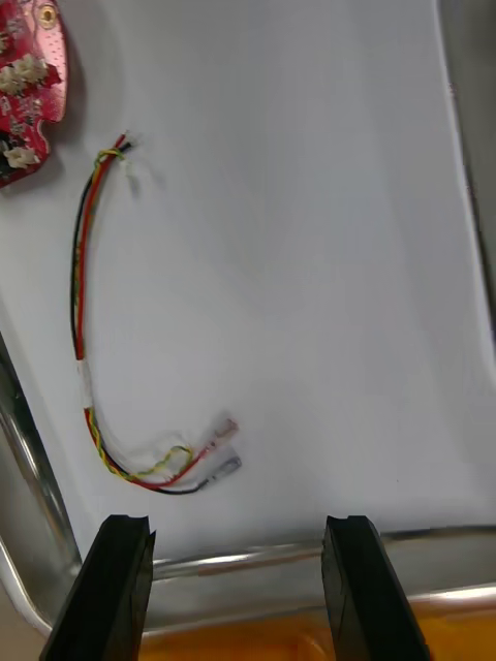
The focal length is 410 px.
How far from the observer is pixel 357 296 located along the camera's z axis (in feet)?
0.546

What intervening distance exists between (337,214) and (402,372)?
2.78 inches

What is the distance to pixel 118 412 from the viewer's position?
19.4 centimetres

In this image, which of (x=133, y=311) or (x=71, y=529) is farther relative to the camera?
(x=71, y=529)

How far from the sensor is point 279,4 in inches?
5.82

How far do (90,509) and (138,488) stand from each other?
3.1 cm

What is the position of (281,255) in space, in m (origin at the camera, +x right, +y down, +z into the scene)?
(0.017, -0.031, 0.167)

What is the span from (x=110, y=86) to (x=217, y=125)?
4.7cm

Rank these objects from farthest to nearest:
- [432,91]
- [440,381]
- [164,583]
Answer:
[164,583], [440,381], [432,91]

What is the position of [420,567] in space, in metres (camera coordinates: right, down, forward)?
(0.075, 0.099, 0.168)

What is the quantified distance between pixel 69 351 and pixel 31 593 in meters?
0.115

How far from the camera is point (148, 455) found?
0.644ft

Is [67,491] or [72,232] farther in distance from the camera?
[67,491]

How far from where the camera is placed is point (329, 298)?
0.552ft

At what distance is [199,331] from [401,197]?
9.7 cm

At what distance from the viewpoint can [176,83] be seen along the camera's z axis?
0.520ft

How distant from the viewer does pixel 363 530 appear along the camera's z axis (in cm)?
9.5

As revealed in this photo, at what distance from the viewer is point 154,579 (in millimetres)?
203

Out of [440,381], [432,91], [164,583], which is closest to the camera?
[432,91]

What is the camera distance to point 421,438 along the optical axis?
175mm

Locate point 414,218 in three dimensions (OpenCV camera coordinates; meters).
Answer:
(0.068, -0.043, 0.157)

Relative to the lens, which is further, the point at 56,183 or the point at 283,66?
the point at 56,183

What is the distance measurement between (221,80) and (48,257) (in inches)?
4.12
